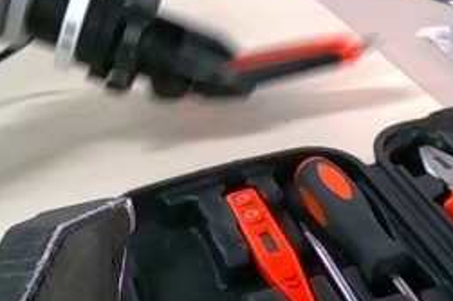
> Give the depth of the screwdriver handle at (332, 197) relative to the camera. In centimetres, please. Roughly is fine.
35 cm or so.
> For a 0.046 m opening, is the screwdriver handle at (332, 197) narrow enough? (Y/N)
Y
